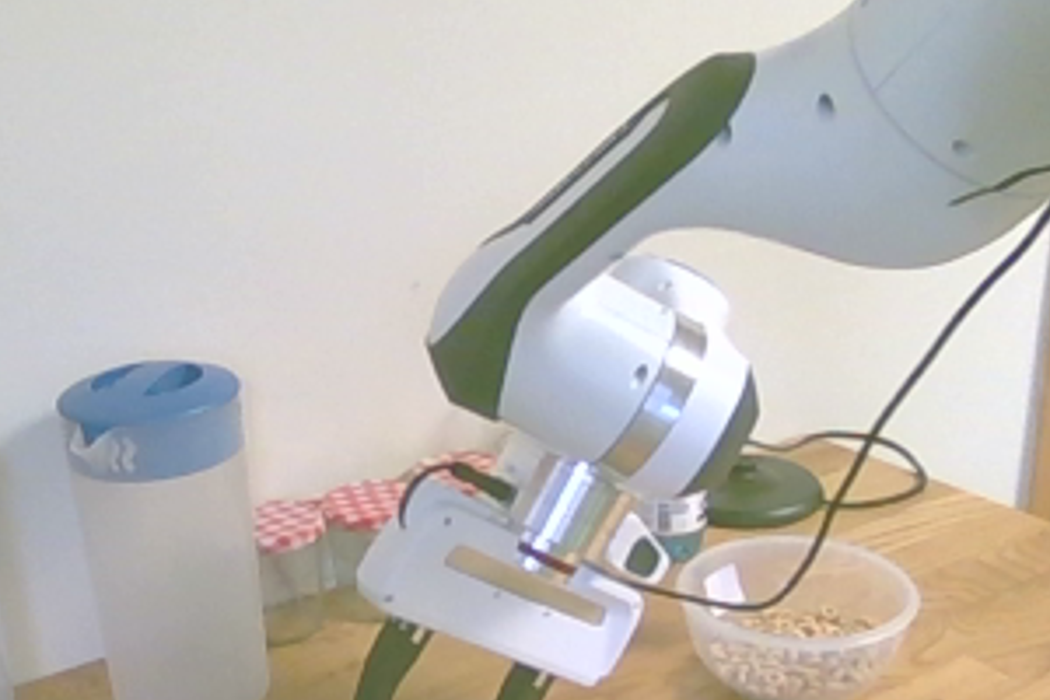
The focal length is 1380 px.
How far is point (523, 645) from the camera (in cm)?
85.8
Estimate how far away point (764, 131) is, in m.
0.556
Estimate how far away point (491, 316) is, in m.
0.693
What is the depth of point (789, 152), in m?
0.550
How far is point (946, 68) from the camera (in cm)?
49.1
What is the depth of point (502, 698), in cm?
89.0
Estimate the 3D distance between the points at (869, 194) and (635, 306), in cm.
19.5
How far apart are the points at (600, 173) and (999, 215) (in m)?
0.174
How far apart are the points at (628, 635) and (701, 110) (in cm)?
40.5
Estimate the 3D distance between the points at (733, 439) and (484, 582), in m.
0.179
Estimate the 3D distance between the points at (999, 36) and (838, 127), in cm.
7.0
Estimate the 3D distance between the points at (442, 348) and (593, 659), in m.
0.269
